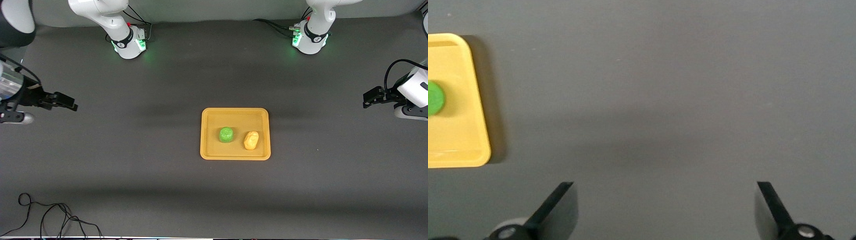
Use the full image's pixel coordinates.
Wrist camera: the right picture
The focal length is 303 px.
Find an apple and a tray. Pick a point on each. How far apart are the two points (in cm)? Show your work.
Apple: pixel (435, 98), depth ≈ 58.0 cm
Tray: pixel (455, 139), depth ≈ 61.2 cm
Difference in the image plane ≈ 8.6 cm
Depth difference = 61.2 − 58.0 = 3.2 cm
Straight-line distance = √(difference in the image plane² + depth difference²) = √(8.6² + 3.2²) = 9.2 cm
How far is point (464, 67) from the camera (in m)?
0.580
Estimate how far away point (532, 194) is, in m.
0.630
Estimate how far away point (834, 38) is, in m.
0.528
